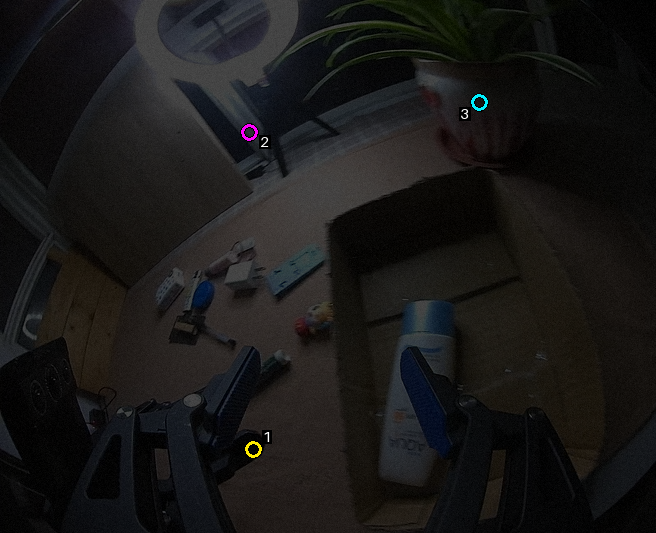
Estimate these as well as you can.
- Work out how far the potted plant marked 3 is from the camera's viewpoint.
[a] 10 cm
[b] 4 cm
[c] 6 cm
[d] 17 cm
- [d] 17 cm
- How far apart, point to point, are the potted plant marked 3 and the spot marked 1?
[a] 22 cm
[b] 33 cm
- [b] 33 cm
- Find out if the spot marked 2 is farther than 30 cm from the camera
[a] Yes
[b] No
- [a] Yes
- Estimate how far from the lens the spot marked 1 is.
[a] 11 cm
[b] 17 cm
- [a] 11 cm
